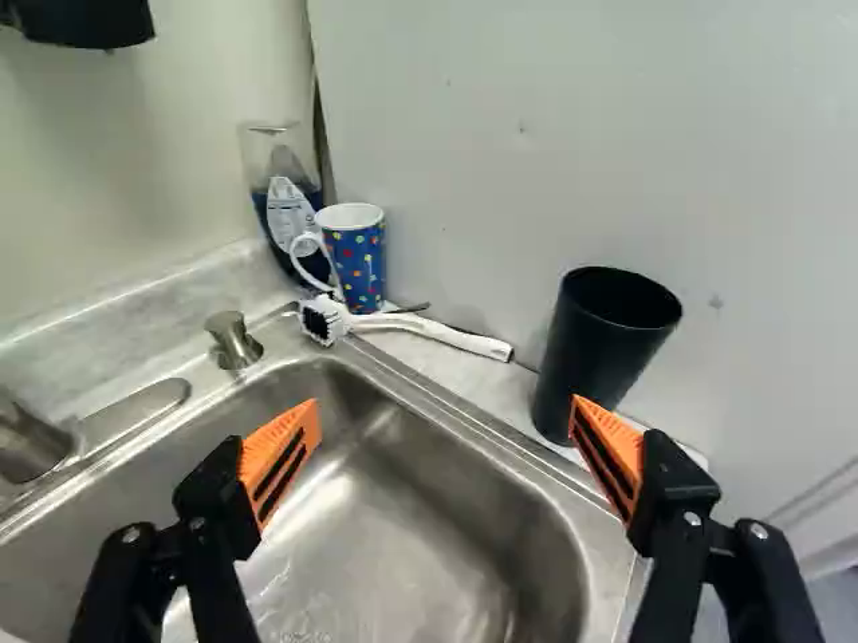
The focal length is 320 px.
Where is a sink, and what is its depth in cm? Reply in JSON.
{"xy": [404, 515], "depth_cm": 45.6}
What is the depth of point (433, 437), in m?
0.364
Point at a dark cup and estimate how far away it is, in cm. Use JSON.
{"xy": [583, 369], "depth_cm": 25.3}
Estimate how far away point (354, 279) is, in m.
0.436
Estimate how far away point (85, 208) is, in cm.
31.5
